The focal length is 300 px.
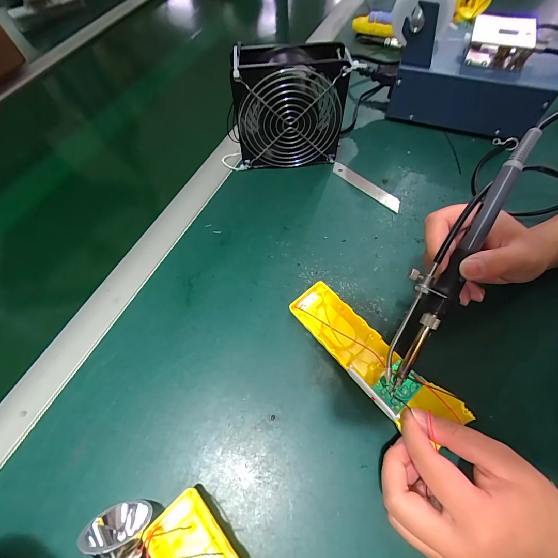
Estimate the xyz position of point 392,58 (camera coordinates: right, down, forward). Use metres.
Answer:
(0.182, -0.355, 0.484)

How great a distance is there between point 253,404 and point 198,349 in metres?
0.07

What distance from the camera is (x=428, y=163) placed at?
0.38 metres

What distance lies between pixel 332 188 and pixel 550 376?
0.28 meters

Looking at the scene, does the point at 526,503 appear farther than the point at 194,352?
No

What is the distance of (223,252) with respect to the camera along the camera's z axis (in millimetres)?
337

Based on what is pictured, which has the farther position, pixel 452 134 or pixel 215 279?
pixel 452 134

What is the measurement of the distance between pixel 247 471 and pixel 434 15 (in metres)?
0.47

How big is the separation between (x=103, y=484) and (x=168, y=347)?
0.372 ft

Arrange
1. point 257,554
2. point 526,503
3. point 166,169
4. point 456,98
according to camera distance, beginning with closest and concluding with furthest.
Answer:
point 526,503 < point 257,554 < point 456,98 < point 166,169

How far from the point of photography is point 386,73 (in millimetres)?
382

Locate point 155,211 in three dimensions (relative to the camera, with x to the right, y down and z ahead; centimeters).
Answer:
(-45.5, -25.0, 110.7)

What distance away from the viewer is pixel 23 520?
0.749 feet

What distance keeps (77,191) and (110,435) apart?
1.01m

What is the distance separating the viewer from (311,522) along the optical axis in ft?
0.73

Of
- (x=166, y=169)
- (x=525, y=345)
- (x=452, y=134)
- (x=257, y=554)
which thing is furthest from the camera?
(x=166, y=169)

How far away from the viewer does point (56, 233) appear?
102.4 centimetres

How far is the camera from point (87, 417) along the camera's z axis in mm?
259

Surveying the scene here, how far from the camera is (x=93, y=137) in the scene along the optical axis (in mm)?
914

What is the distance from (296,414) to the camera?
25.8 cm

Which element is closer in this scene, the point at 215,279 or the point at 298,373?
the point at 298,373

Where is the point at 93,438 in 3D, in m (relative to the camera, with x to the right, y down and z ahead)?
(-0.155, 0.133, 0.252)

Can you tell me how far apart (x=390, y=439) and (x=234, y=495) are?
0.13 m
